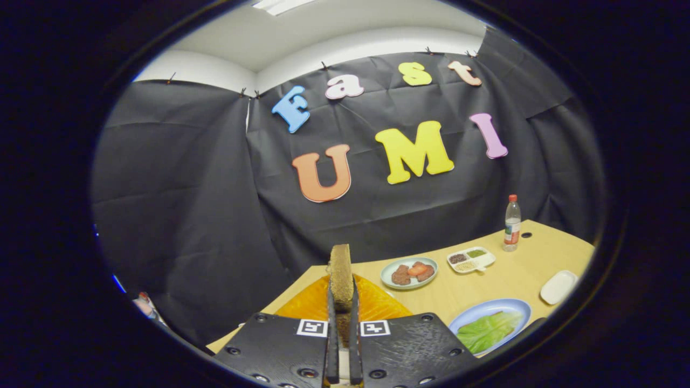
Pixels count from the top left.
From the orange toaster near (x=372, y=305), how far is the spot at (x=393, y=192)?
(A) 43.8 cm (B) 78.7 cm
B
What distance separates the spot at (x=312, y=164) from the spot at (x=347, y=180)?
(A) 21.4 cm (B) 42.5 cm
A
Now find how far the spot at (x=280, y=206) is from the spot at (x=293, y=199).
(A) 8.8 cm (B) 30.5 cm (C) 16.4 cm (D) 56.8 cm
A
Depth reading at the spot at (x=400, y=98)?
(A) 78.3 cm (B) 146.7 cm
A
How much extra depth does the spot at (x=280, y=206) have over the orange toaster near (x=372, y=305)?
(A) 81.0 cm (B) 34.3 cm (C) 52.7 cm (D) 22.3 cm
A
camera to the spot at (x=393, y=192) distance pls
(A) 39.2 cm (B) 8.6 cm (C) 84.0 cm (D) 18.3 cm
C
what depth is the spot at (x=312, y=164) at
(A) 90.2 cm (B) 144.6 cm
A
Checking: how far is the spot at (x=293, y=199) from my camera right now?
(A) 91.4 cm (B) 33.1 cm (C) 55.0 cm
A
